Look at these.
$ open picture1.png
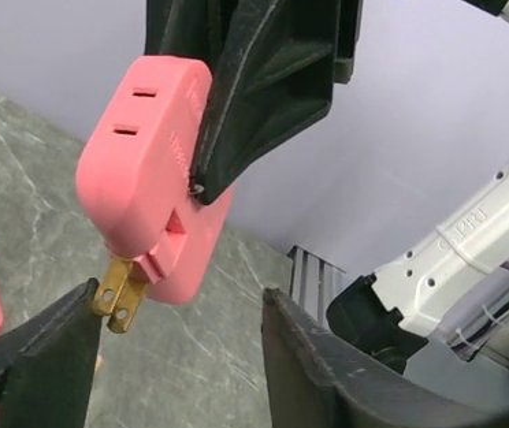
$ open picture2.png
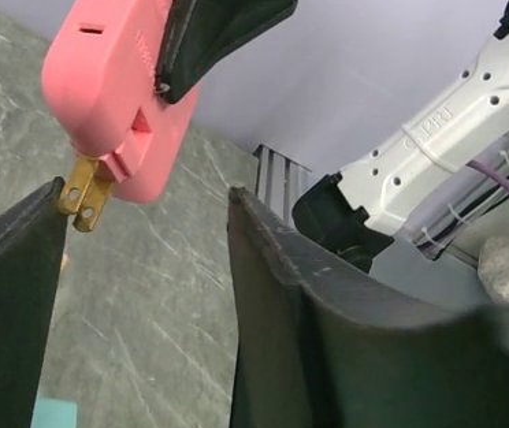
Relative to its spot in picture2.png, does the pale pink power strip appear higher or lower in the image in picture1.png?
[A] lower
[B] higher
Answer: [A]
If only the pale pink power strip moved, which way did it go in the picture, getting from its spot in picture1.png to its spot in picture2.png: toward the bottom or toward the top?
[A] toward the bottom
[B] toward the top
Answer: [B]
